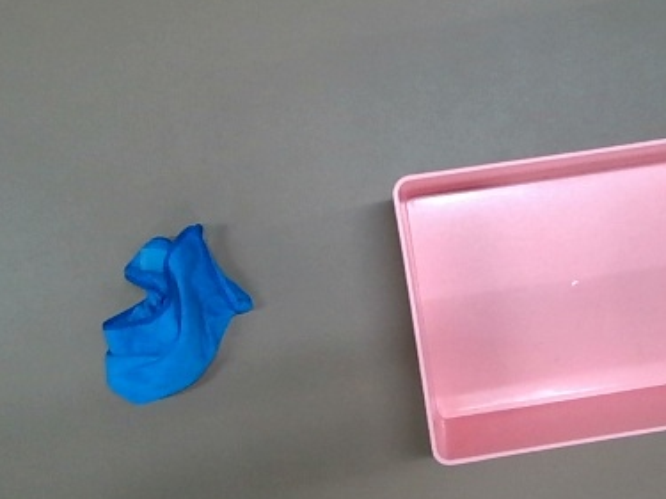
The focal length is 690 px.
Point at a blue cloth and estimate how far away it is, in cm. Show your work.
Position in the image: (166, 340)
Endpoints: (112, 390), (210, 257)
Span in pixels = sqrt((210 - 112)**2 + (390 - 257)**2) = 165 px
True span ~ 15.4 cm
Distance = focal length * true span / span in pixels = 690 * 15.4 / 165 = 64.4 cm
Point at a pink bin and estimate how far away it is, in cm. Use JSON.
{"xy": [602, 295], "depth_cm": 65.3}
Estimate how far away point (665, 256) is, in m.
0.651
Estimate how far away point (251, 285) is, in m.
0.651
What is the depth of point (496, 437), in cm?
60.3
